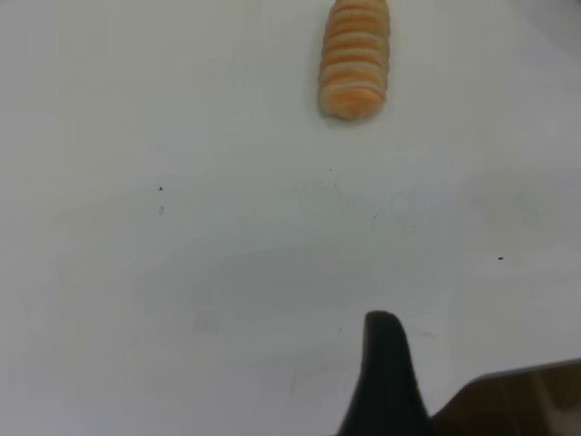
A string stretched from the bread near [356, 58] to the point at [48, 191] would measure 0.306 m.
In camera coordinates, the point at [56, 381] has a depth of 0.435 m.
The z-distance from the camera to the point at [230, 136] is 0.532 m.
The vector from the point at [163, 208] to the point at [213, 402] has a length of 0.178 m.
The point at [56, 381] and the point at [230, 136] are 0.259 m apart.
